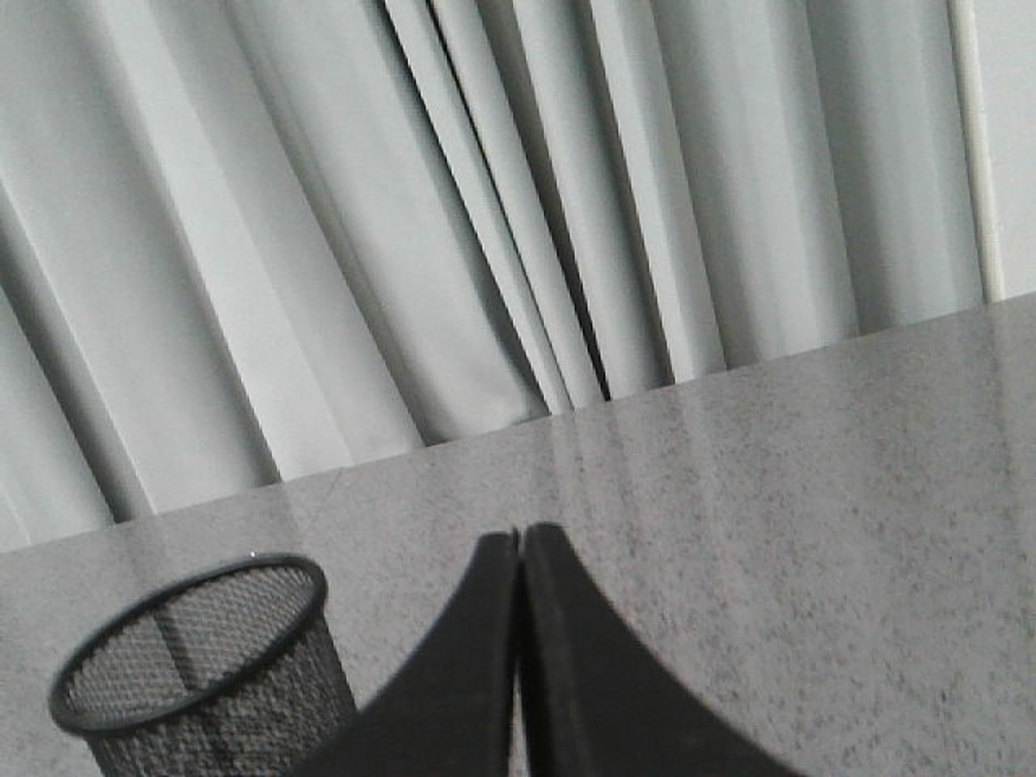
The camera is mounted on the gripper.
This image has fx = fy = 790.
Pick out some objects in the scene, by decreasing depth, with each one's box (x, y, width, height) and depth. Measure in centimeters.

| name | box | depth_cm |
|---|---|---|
| white curtain | [0, 0, 983, 549] | 64.2 |
| black mesh pen holder | [50, 555, 305, 222] | 25.0 |

